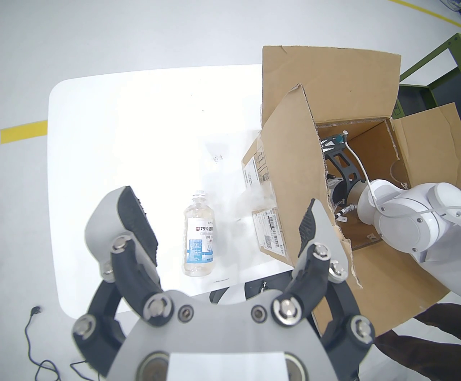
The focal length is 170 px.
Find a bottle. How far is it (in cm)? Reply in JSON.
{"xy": [199, 216], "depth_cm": 37.1}
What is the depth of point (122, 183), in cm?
40.5
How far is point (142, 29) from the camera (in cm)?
117.8
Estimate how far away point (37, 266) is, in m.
0.832
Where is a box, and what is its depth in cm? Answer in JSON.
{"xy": [317, 93], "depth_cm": 28.7}
